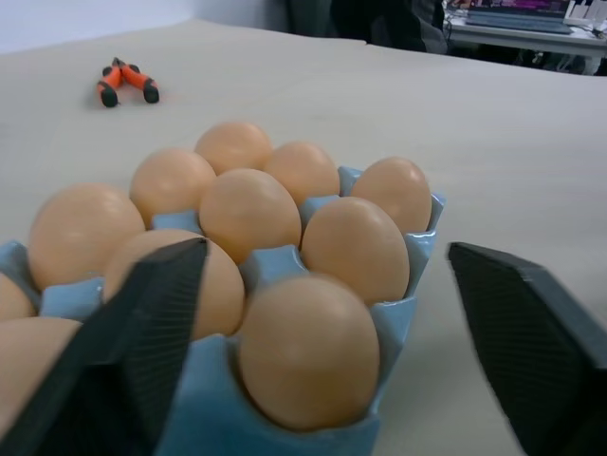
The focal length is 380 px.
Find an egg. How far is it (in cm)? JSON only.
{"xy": [308, 351], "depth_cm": 9.6}
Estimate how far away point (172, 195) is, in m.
0.170
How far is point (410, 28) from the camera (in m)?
0.786
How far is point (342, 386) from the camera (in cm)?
9.6
